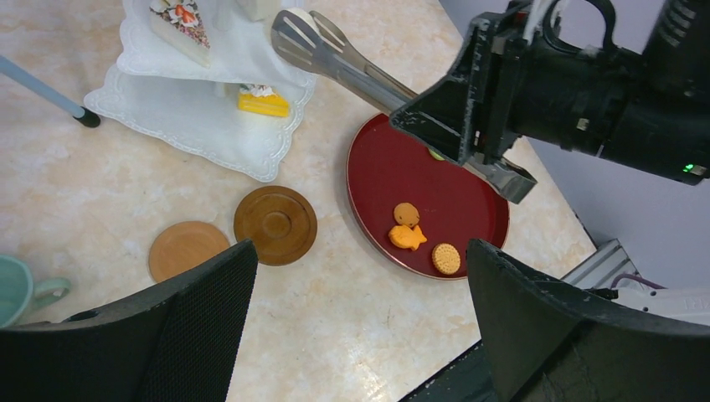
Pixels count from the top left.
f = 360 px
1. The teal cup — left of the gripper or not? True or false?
true
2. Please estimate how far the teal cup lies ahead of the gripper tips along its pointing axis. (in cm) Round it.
6 cm
